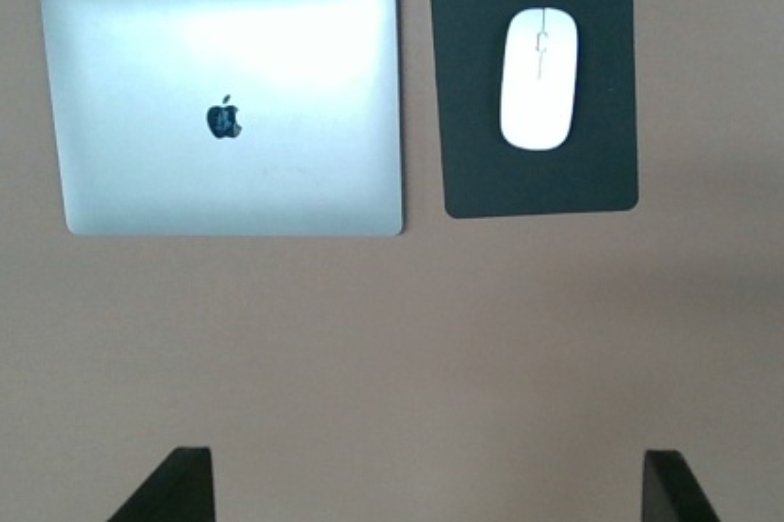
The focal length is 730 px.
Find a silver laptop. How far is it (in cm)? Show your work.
Pixel: (223, 110)
Endpoints: (54, 116), (399, 107)
Size in the image = sqrt((399 - 54)^2 + (116 - 107)^2) = 345 px
Actual size ≈ 30.6 cm
Depth = focal length * actual size / size in the image = 730 * 30.6 / 345 = 64.7 cm
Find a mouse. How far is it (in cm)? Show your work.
Pixel: (539, 42)
Endpoints: (534, 150), (543, 9)
Size in the image = sqrt((543 - 534)^2 + (150 - 9)^2) = 141 px
Actual size ≈ 11.3 cm
Depth = focal length * actual size / size in the image = 730 * 11.3 / 141 = 58.5 cm
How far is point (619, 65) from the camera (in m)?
0.599
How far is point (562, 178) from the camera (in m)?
0.618
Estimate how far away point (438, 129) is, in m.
0.618
